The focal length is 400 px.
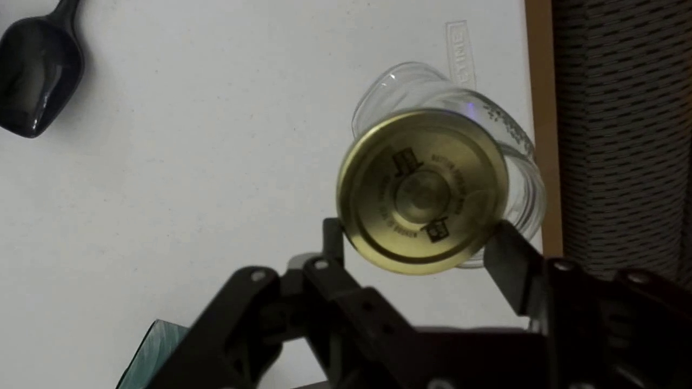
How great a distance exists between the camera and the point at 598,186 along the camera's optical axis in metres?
0.43

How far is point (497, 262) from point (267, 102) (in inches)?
8.97

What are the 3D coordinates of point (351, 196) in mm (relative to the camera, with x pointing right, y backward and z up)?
(2, -154, 0)

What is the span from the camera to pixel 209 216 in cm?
36.2

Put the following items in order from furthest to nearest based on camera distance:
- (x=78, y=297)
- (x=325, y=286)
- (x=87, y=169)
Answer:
(x=78, y=297) > (x=87, y=169) > (x=325, y=286)

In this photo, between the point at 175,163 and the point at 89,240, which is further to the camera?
the point at 89,240

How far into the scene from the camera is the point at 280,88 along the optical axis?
31.6cm

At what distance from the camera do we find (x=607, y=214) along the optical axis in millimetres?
445

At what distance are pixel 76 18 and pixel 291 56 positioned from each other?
0.15 meters

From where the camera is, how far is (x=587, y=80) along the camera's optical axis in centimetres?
39.9

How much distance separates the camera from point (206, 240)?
37.3 cm

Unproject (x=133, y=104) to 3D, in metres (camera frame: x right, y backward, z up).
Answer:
(-0.168, -0.315, 0.073)

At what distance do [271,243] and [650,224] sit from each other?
16.66 inches

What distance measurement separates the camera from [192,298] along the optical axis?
401 mm

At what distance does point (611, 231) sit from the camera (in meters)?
0.45

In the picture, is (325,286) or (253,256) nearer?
(325,286)

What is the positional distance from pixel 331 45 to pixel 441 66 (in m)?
0.09
